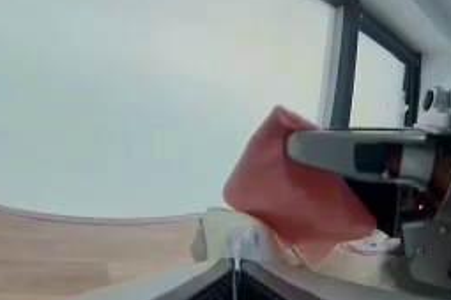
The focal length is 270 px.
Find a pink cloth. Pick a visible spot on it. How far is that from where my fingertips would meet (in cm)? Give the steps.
Where the fingertips would meet: pixel (252, 251), depth ~ 11.0 cm
Pink cloth: pixel (303, 203), depth ~ 20.8 cm
Ahead = object depth - fingertip depth = 20.8 - 11.0 = 9.8 cm
Right of the fingertips ~ 4.8 cm
Down from the fingertips ~ 0.7 cm
Total distance = sqrt(ahead**2 + right**2 + down**2) = sqrt(9.8**2 + 4.8**2 + 0.7**2) = 10.9 cm
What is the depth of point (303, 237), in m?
0.214
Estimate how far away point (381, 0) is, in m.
1.216
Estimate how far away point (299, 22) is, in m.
1.206
